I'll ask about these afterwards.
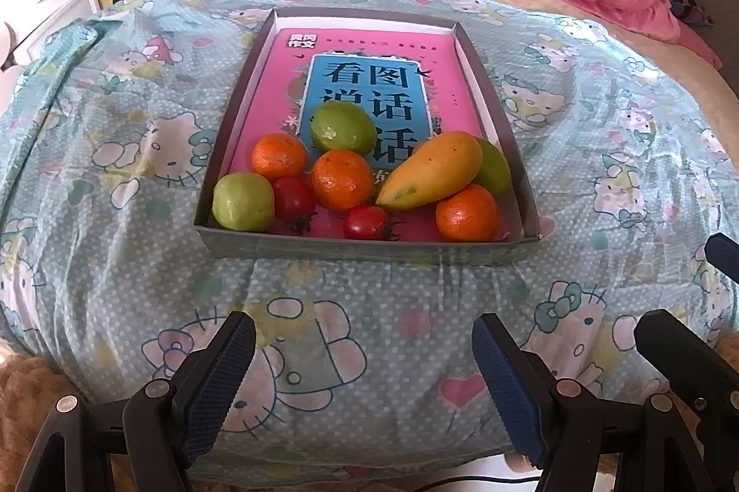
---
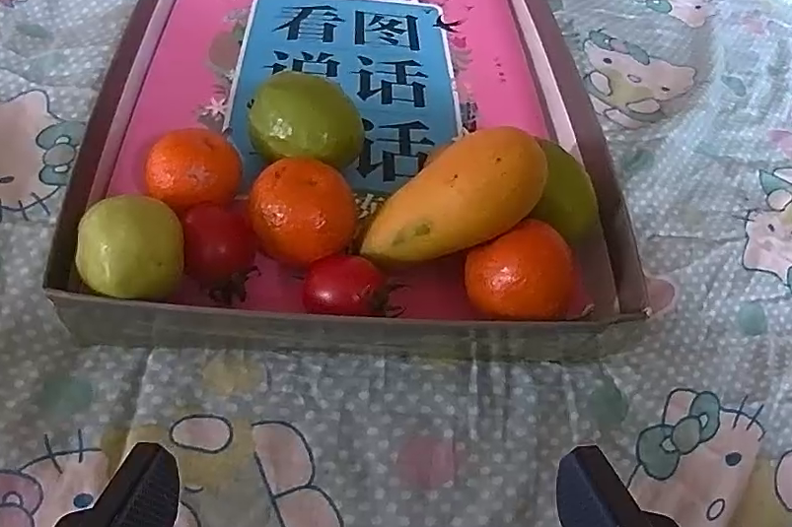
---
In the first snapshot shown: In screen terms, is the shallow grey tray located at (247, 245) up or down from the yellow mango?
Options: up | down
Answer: down
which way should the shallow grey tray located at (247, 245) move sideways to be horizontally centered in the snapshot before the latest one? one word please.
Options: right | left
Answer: right
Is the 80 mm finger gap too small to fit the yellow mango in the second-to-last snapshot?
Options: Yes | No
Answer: No
